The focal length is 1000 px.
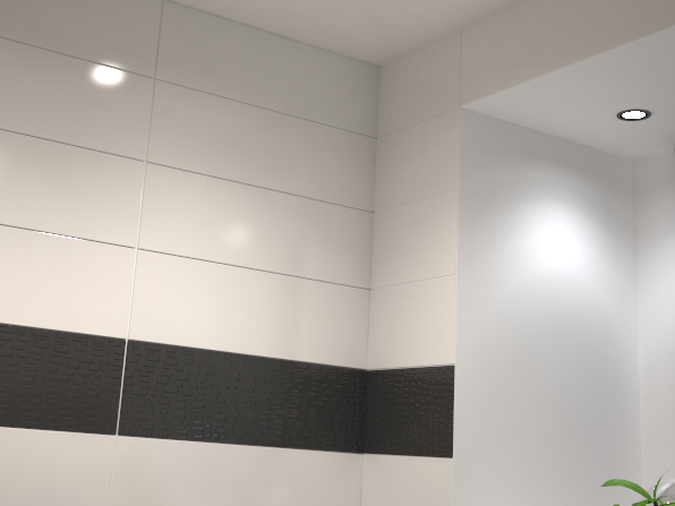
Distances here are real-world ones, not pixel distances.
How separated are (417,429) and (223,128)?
1.16 m

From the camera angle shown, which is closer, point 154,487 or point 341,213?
point 154,487

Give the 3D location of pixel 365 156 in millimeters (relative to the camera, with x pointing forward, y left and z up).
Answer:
(3628, -100, 349)

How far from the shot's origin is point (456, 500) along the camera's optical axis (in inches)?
121

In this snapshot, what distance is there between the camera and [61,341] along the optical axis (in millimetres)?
2890

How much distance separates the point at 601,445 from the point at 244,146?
1558 millimetres

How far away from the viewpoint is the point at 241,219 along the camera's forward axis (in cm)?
329

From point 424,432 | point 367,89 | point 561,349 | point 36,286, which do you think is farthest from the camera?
point 367,89

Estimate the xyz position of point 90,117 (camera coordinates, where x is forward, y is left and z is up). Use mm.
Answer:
(3030, 761, 417)

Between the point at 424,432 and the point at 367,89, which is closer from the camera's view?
the point at 424,432

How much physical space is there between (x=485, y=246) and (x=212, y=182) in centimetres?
91

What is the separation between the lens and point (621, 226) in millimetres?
3677

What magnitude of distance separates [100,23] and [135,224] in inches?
25.6

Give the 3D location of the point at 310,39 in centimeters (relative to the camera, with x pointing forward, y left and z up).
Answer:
(351, 9, 76)

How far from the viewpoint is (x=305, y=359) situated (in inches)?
132

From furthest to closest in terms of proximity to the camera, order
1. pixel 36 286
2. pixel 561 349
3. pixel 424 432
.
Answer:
1. pixel 561 349
2. pixel 424 432
3. pixel 36 286

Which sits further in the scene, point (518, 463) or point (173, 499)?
point (518, 463)

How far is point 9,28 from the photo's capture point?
2918mm

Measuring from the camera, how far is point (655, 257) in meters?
3.63

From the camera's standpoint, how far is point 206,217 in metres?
3.22

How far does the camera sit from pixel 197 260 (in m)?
3.18

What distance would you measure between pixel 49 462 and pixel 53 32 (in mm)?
1278

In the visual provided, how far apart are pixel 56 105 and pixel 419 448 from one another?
5.07ft
